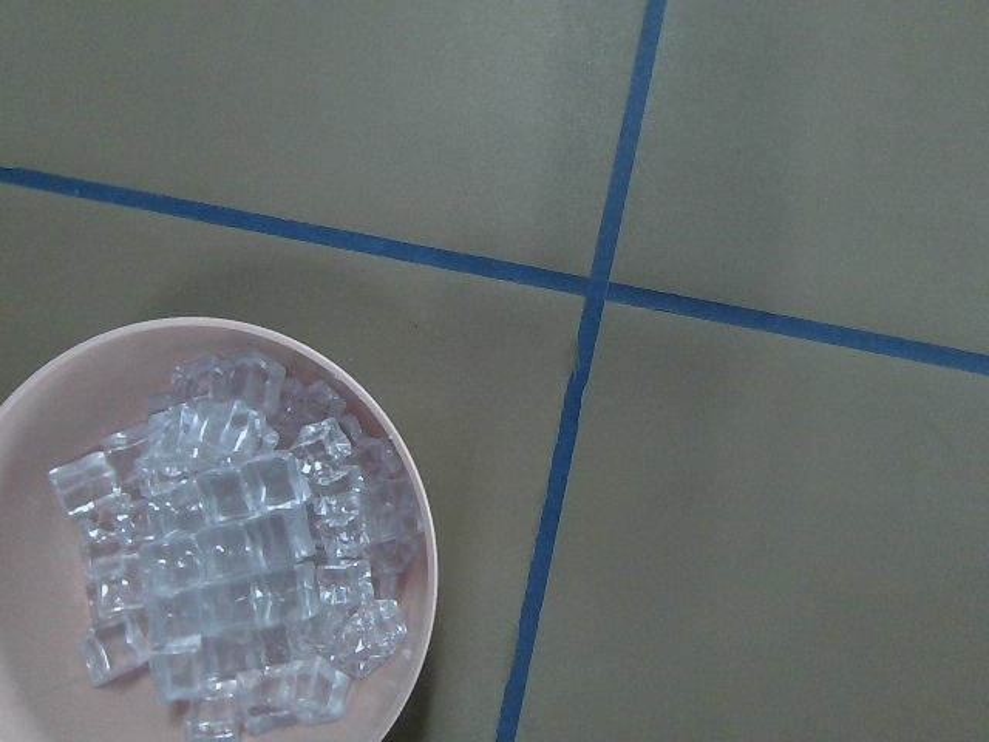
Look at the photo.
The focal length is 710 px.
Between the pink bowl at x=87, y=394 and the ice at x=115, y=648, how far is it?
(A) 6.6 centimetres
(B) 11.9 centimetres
(B) 11.9 centimetres
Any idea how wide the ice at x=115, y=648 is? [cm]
2.9 centimetres
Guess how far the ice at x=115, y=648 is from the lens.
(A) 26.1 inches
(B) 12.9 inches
(B) 12.9 inches
